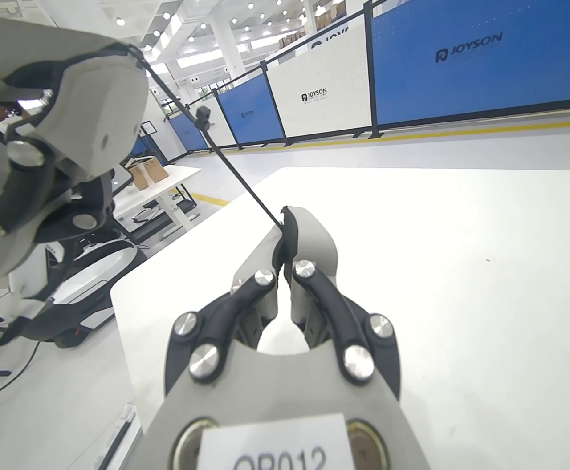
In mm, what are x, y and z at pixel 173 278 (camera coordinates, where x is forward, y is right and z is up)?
(387, -225, -106)

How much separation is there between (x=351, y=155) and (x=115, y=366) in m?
2.403

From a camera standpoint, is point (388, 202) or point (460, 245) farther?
point (388, 202)

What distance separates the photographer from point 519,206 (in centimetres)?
27.3

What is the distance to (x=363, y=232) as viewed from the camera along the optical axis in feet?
1.080

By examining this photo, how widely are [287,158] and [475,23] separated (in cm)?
189.3

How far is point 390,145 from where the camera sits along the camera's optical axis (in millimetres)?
1959

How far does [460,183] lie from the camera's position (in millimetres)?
344

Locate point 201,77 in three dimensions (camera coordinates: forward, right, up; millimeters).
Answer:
(4993, -2210, 3706)

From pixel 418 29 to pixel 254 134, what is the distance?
95.64 inches

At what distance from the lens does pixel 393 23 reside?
5.548 ft

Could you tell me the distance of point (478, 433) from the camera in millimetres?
140

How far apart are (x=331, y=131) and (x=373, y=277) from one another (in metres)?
2.685

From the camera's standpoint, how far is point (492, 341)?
178 millimetres

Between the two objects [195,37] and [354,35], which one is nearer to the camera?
[354,35]

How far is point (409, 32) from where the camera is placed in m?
1.667

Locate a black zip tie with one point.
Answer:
[231, 167]

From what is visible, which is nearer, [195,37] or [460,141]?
[460,141]
